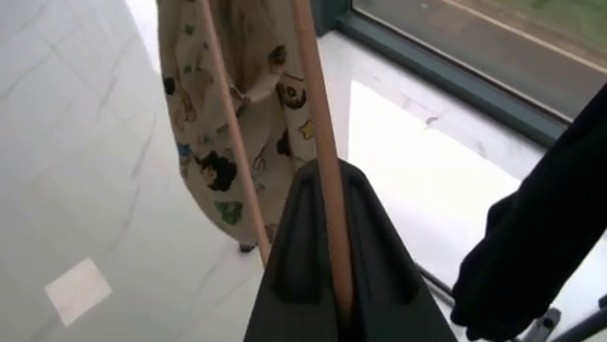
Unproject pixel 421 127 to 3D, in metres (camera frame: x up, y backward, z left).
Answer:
(0.141, -1.408, -0.387)

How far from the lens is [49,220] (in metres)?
1.277

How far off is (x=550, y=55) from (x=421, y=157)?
1.491 ft

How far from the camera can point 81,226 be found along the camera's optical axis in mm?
1265

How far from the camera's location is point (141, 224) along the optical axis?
1.265m

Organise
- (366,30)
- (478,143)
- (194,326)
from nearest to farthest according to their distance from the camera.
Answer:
1. (194,326)
2. (478,143)
3. (366,30)

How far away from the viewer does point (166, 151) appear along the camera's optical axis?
1433 millimetres

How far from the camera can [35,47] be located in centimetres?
179.2

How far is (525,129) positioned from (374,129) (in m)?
0.460

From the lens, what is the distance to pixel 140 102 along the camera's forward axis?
1576 mm

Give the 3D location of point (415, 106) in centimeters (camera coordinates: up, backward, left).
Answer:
(21.7, -146.1, -38.0)

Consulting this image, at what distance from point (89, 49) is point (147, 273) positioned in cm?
110.6

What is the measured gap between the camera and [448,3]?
138.4 centimetres

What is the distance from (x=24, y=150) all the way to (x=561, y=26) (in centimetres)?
172.8

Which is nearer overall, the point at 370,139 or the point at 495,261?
the point at 495,261

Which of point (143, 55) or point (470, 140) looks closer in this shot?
point (470, 140)

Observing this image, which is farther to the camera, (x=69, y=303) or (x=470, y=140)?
(x=470, y=140)

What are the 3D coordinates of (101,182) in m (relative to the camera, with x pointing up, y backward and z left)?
(-0.038, -1.358, 0.659)

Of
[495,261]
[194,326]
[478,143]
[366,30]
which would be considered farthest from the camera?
[366,30]

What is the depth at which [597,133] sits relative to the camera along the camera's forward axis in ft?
1.434

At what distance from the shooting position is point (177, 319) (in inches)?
43.17

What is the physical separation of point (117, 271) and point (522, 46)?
4.429 ft

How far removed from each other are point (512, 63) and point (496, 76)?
0.238ft
